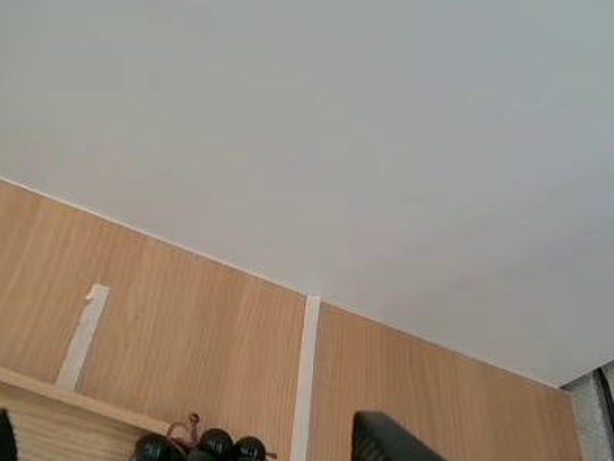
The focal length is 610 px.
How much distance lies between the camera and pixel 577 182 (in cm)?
38.9

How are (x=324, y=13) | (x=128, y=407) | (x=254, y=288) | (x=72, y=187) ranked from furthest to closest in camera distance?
(x=254, y=288) → (x=72, y=187) → (x=128, y=407) → (x=324, y=13)

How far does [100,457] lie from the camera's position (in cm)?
33.9

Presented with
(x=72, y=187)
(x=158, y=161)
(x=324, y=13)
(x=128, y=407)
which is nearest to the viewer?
(x=324, y=13)

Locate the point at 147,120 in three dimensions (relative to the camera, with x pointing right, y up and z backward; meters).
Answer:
(-0.102, 0.070, -0.381)

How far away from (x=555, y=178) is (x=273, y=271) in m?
0.213

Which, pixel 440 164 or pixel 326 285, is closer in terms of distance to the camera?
pixel 440 164

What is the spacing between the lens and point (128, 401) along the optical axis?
1.234 feet

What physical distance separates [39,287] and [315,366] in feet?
0.690

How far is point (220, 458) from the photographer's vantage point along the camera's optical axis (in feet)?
1.103

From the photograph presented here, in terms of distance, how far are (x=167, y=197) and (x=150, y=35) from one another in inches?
5.03

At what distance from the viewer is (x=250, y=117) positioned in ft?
1.221

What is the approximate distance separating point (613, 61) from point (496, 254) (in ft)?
0.516

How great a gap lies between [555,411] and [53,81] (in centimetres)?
49.3

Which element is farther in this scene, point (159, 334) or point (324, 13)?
point (159, 334)

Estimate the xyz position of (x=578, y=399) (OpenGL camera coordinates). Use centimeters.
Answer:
(24.6, -15.5, -56.1)

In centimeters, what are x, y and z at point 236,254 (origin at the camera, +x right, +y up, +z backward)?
(-5.6, -1.9, -47.2)

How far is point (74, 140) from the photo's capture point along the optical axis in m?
0.399

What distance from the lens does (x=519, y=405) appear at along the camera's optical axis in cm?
53.5

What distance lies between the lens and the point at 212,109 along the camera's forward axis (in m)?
0.370

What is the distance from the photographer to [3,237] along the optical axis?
0.404 metres

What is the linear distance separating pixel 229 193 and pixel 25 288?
0.153 m

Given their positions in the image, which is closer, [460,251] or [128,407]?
[128,407]
